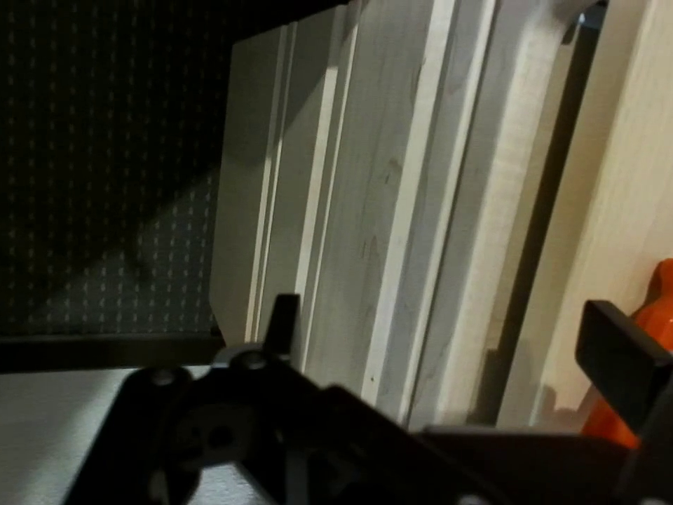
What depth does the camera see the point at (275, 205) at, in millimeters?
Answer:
532 mm
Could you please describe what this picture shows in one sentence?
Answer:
A black gripper is in front of pale, wooden-looking panels with long grooves and edges, with a dark patterned surface on the left and part of an orange object on the right.
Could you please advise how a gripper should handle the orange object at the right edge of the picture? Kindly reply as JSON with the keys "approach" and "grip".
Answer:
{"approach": "Move in slowly and avoid bumping the pale wooden surface beside it.", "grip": "Close gently and check that the hold is secure before lifting."}
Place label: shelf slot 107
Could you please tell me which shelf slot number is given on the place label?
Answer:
The label gives shelf slot 107.
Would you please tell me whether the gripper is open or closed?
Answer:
It is open.
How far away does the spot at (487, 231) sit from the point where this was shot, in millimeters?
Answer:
217 mm
